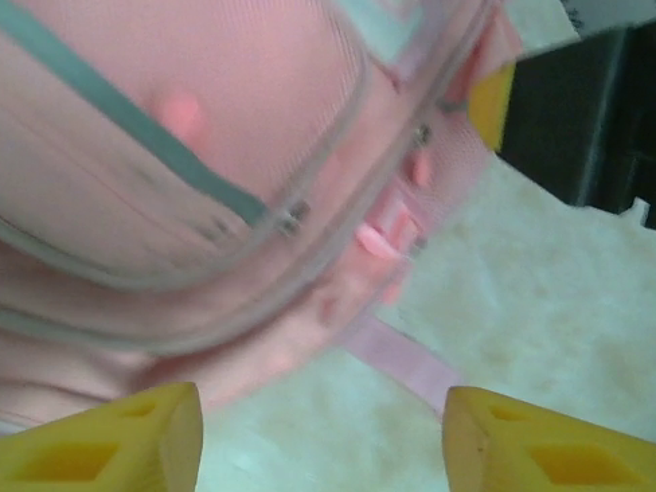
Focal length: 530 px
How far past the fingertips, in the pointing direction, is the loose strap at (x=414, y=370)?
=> around 6.4 in
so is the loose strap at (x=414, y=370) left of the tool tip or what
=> no
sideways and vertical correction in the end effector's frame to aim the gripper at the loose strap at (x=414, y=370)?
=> right by 2.1 in / down by 5.3 in
